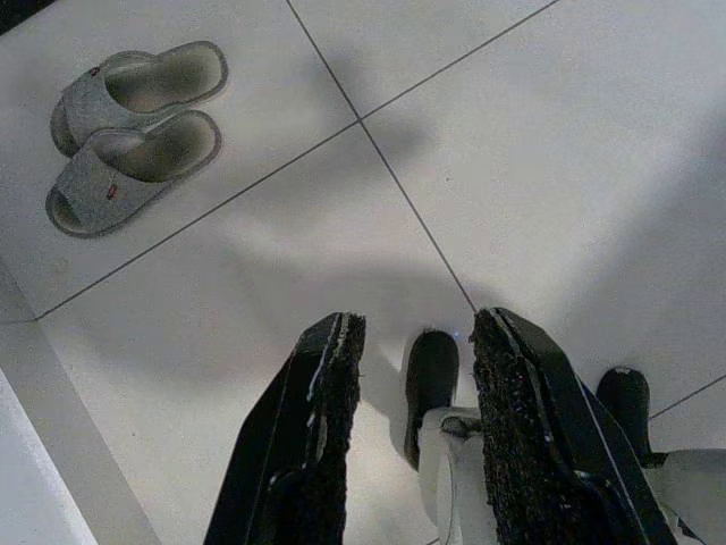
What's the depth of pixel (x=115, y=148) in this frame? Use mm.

Approx. 611 millimeters.

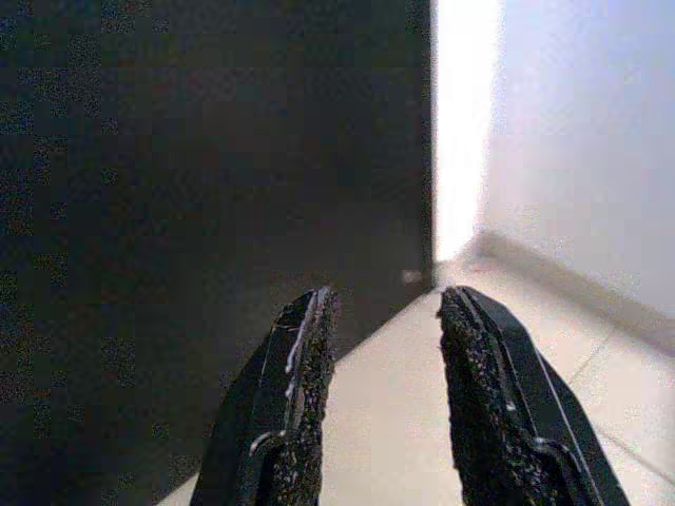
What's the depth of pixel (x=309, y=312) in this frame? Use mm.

Approx. 94 millimeters.

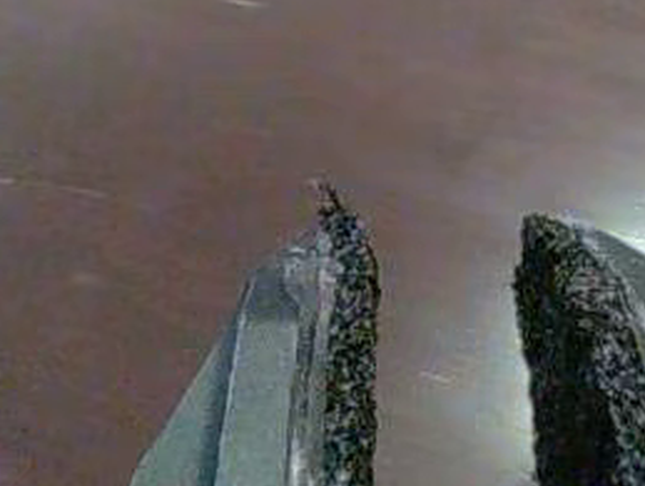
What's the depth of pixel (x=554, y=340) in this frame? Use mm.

Approx. 90 millimeters.

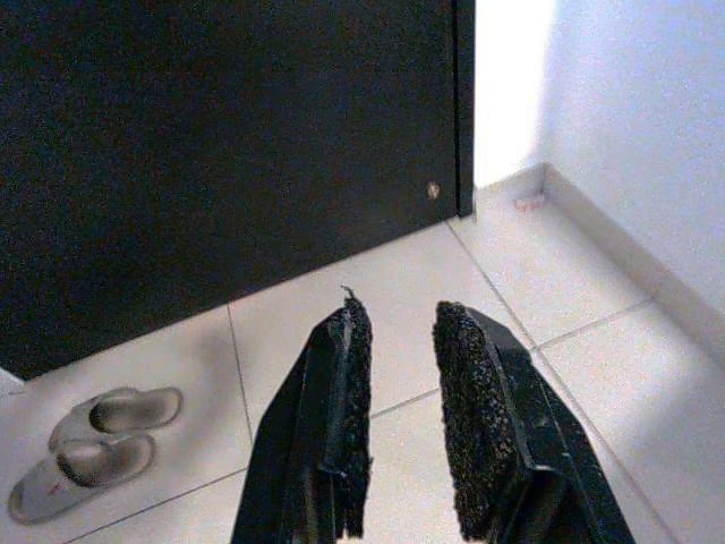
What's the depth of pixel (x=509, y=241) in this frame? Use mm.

Approx. 1028 millimeters.

